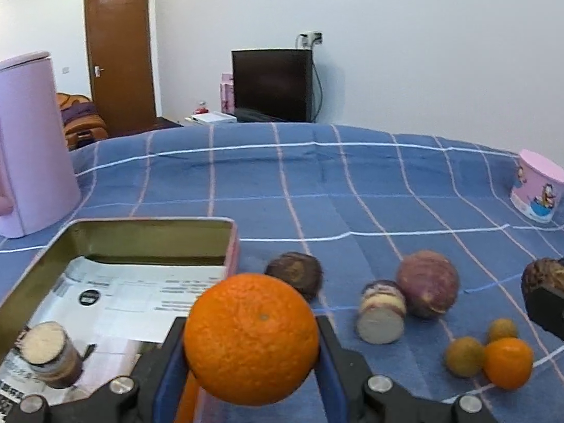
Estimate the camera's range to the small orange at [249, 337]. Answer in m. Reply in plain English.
0.088 metres from the camera.
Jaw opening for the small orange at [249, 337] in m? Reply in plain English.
It's about 0.043 metres across.
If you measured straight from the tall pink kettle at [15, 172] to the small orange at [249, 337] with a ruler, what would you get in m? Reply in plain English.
Roughly 0.347 metres in a straight line.
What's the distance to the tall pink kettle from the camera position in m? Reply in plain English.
About 0.279 metres from the camera.
